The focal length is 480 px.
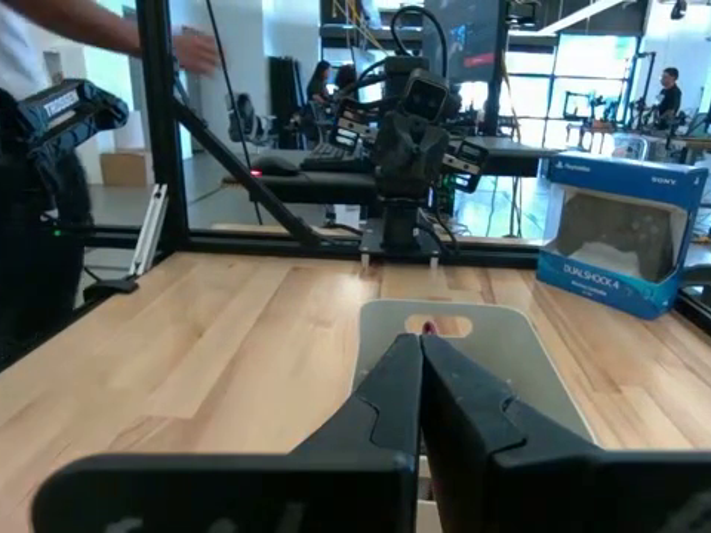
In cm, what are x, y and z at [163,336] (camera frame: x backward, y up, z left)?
(-51.7, -7.5, 20.3)

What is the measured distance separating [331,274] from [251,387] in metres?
0.303

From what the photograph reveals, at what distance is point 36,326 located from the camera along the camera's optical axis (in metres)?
0.543

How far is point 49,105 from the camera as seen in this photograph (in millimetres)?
773

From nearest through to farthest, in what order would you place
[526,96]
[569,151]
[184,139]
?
[569,151], [184,139], [526,96]

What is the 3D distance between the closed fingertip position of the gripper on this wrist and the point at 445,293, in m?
0.550

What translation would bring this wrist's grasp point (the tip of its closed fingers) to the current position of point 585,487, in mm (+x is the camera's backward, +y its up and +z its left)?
(69, 1, -4)

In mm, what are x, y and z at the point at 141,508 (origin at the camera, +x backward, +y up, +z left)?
(-36, -18, 16)

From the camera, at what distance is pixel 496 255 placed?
0.766 metres

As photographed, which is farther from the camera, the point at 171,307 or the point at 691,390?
the point at 171,307

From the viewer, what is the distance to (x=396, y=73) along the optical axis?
60.4 cm

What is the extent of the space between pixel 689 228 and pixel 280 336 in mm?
495

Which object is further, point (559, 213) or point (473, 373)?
point (559, 213)

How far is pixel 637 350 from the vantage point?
50.8 centimetres

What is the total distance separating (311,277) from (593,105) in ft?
14.712

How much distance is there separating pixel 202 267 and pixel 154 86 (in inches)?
10.52

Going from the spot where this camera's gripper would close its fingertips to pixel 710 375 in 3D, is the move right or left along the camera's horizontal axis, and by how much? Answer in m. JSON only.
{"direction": "right", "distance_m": 0.341}

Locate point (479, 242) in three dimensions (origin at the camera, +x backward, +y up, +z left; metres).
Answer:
(-0.829, 0.042, -0.217)

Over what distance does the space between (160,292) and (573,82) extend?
4.759 meters

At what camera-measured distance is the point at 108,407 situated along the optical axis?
1.307 ft

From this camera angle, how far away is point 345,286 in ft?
2.195

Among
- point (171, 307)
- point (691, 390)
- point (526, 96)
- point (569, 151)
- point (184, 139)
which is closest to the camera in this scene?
point (691, 390)

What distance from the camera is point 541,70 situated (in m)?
4.417

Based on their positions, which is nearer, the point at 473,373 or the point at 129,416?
the point at 473,373

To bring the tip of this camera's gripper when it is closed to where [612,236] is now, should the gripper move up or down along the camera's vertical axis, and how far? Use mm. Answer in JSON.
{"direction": "up", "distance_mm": 59}

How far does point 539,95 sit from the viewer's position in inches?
174.89

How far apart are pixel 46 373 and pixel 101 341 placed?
65 millimetres
